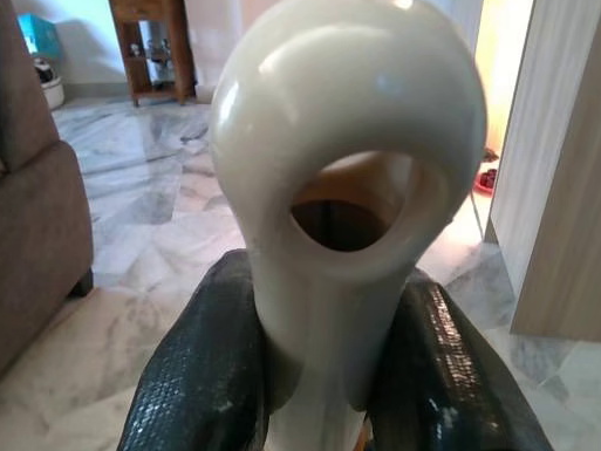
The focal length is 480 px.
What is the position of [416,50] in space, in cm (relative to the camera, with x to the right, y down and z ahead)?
(1.6, -2.5, 6.9)

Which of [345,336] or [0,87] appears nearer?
[345,336]

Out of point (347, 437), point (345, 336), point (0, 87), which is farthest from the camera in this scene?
point (0, 87)

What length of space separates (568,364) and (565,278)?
0.196 metres

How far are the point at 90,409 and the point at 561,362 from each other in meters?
1.022

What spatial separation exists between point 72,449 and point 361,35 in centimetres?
108.0

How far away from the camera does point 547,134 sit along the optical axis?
989 millimetres

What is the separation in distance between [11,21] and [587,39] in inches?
42.41

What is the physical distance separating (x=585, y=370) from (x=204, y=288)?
46.03 inches

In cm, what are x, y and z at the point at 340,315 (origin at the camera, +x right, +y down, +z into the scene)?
(0.5, 1.2, 6.2)

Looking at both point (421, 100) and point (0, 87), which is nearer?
point (421, 100)

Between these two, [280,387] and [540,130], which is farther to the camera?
[540,130]

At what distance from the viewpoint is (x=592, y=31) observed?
79.8 cm

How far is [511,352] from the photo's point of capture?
42.63 inches

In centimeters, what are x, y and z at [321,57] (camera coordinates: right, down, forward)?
(0.3, -2.4, 6.8)

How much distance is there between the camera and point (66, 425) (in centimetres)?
96.8

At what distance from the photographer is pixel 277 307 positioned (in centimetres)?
6.5

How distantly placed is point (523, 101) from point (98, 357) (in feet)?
3.942

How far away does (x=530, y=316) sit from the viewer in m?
1.084

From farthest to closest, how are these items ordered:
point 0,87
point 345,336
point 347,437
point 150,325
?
point 150,325 > point 0,87 > point 347,437 > point 345,336

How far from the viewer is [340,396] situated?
0.077 meters

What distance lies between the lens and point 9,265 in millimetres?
948

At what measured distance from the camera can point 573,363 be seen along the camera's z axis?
104.7 centimetres
